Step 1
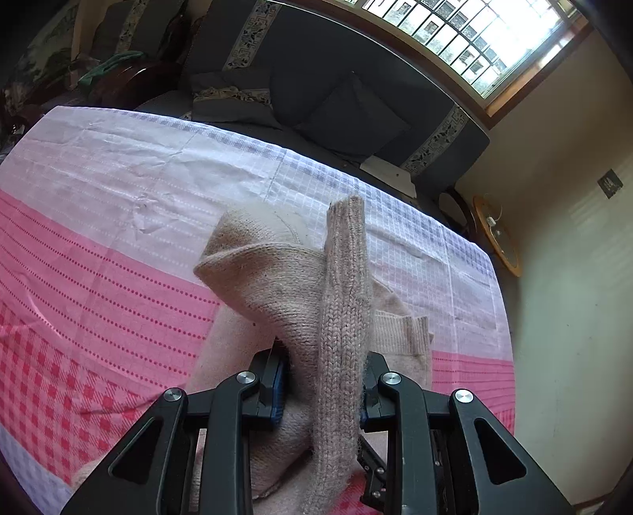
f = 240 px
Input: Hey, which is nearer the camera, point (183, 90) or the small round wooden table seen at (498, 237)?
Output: It's point (183, 90).
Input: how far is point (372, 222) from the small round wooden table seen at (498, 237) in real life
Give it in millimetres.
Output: About 1095 millimetres apart.
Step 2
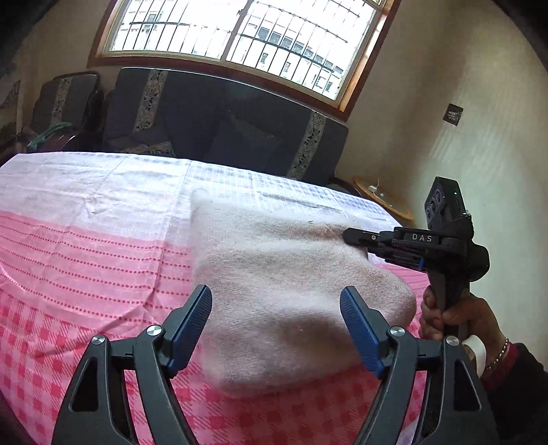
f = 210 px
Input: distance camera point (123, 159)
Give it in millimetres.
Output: Approximately 361 millimetres.
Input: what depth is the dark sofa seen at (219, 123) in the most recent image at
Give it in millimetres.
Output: Approximately 1033 millimetres.
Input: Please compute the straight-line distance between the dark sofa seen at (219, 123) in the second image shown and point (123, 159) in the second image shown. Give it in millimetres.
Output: The distance is about 800 millimetres.
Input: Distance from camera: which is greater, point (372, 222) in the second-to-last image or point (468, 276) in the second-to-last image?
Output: Point (468, 276) in the second-to-last image, it's more distant.
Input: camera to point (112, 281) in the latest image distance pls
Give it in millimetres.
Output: About 172 millimetres.
